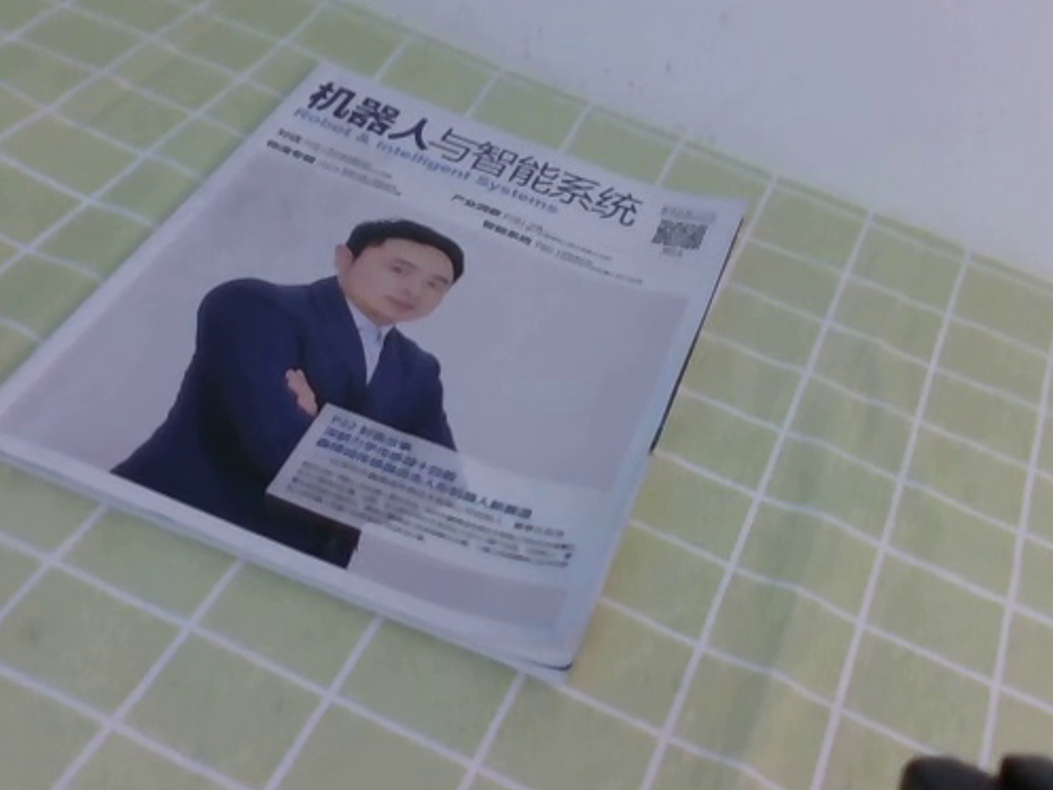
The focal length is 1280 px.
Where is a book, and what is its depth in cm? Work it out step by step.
Location: (384, 369)
Endpoints: (142, 243), (652, 444)
Span in the image = √((652 - 142)² + (444 - 243)²) = 548 px
True span ≈ 21.2 cm
Depth = focal length × true span / span in the image = 1280 × 21.2 / 548 = 49.5 cm
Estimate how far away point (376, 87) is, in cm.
60.2
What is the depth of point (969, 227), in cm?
61.2
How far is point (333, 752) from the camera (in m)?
0.377
